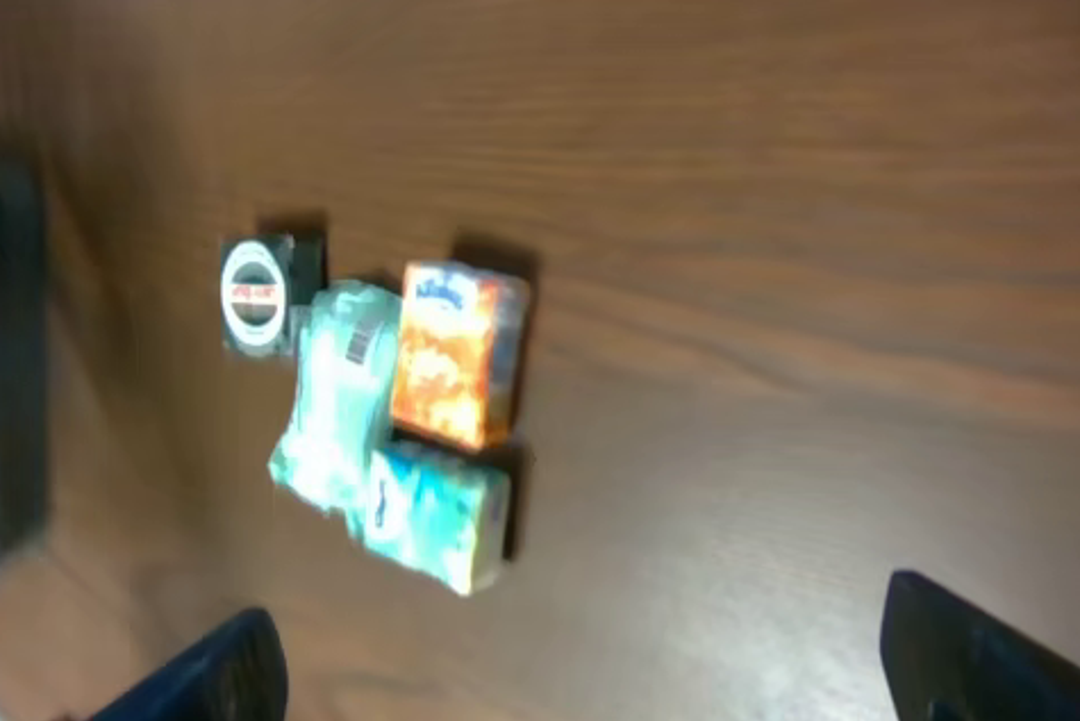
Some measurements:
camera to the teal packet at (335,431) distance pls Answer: Estimated at 0.362m.
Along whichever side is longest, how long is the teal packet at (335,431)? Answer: 0.117m or so.
